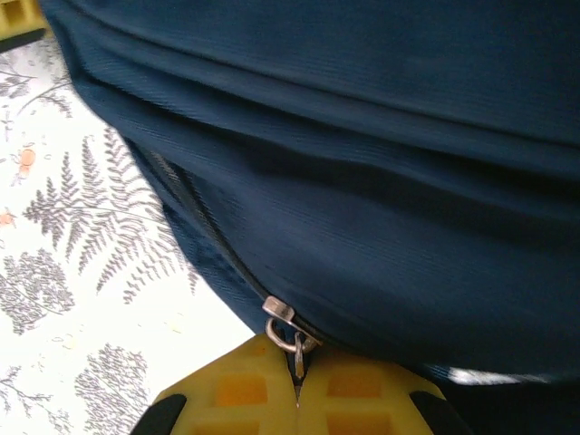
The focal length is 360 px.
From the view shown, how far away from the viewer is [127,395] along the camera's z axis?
0.630 ft

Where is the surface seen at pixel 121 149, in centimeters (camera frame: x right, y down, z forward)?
(-9.8, -3.8, 20.1)

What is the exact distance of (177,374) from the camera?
0.182m

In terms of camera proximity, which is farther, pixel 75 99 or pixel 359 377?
pixel 75 99

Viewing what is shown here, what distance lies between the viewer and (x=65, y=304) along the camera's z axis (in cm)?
21.2

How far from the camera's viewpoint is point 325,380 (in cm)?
7.1

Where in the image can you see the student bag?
(381, 181)

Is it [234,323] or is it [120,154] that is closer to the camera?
[234,323]

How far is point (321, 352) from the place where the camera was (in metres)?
0.082

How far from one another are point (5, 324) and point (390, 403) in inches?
10.58

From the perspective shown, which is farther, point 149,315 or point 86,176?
point 86,176

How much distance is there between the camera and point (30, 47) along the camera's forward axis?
234mm

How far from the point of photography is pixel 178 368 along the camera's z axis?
18.1cm

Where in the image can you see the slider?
(280,310)

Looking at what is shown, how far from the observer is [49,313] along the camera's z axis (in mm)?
216

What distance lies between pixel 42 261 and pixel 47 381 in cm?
7.4

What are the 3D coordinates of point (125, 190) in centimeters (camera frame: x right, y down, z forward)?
(-9.4, -1.5, 19.9)

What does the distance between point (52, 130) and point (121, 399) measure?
0.556 ft

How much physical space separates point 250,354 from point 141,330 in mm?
137
